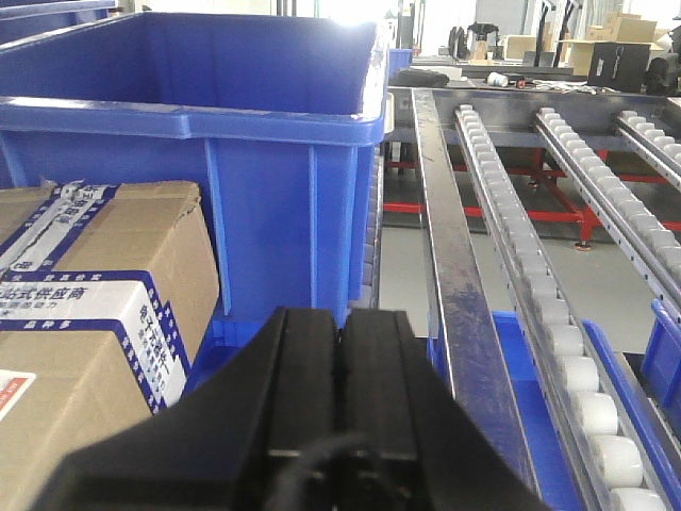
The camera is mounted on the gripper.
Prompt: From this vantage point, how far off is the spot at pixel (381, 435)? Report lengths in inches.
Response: I'd estimate 3.0 in.

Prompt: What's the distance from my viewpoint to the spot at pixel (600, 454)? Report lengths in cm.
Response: About 33.7 cm.

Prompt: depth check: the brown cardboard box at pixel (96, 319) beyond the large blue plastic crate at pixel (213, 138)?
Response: nope

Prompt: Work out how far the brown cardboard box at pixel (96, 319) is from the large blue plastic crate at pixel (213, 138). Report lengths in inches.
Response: It comes to 4.7 in.

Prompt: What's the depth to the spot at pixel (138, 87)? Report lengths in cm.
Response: Somewhere near 68.3 cm.

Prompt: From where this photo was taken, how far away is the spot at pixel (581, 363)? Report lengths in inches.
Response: 14.4 in.

